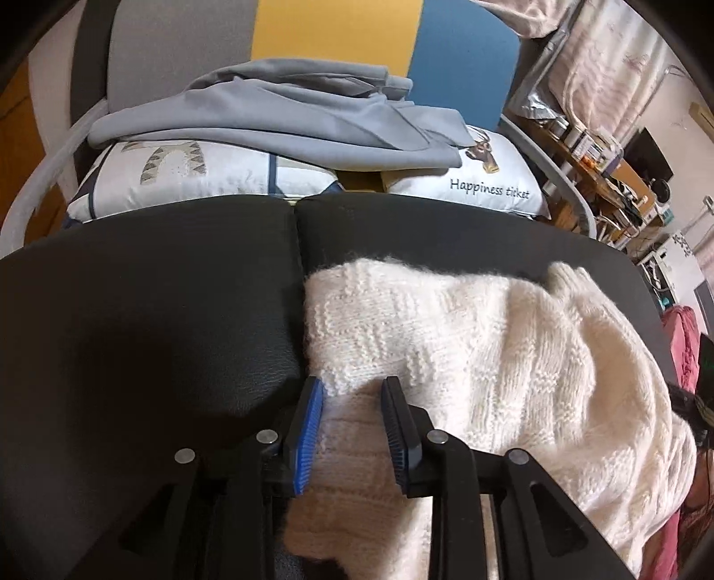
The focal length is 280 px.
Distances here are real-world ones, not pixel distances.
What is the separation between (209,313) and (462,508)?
0.496ft

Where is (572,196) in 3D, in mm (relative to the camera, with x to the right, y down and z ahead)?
(575, -297, 495)

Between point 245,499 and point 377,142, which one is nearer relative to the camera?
point 245,499

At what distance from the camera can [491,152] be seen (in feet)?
1.724

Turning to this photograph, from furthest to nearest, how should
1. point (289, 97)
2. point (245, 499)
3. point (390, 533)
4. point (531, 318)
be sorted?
point (289, 97), point (531, 318), point (390, 533), point (245, 499)

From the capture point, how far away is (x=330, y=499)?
0.097 m

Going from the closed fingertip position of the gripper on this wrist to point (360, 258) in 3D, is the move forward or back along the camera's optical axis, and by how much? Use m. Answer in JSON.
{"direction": "forward", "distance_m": 0.055}

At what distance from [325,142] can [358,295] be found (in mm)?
358

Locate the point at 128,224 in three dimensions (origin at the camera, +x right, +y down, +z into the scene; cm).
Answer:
(-17.8, -6.8, 15.7)

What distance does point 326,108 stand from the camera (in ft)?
1.335

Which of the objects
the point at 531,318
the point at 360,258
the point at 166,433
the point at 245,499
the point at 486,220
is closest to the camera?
the point at 245,499

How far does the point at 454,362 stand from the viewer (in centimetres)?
13.0

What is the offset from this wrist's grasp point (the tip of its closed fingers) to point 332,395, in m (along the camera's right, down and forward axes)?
(-0.009, 0.005, -0.007)

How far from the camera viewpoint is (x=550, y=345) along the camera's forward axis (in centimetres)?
13.3

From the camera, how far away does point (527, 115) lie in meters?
0.756

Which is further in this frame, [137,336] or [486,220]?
[486,220]

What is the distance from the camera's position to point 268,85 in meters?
0.357

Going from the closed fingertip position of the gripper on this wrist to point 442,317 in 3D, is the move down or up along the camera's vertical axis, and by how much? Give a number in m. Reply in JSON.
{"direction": "up", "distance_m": 0.030}

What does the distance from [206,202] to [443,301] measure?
0.616 feet

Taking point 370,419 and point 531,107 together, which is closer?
point 370,419

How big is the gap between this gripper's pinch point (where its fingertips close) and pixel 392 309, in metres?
0.041

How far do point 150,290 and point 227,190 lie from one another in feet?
0.877

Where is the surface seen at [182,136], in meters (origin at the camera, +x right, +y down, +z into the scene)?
(-0.278, -0.285, 0.318)

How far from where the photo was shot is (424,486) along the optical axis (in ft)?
0.213

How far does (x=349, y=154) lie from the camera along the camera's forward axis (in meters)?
0.392

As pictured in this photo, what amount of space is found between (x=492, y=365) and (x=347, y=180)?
0.424 meters

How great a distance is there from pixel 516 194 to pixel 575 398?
61.4 cm
